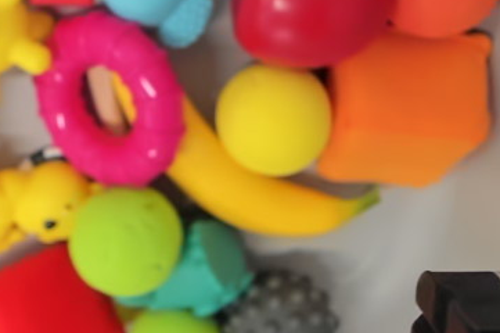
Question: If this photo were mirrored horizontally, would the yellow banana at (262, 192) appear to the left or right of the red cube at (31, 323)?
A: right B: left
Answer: B

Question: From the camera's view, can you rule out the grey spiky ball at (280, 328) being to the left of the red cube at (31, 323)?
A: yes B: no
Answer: A

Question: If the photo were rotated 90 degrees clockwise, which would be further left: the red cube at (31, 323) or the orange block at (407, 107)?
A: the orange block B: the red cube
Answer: B

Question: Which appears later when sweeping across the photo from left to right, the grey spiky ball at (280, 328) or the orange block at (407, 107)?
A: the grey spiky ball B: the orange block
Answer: B

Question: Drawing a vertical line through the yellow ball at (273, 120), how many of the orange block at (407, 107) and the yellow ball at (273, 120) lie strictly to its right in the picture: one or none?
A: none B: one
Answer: B

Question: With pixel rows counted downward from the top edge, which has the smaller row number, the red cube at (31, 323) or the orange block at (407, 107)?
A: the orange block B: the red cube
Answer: A

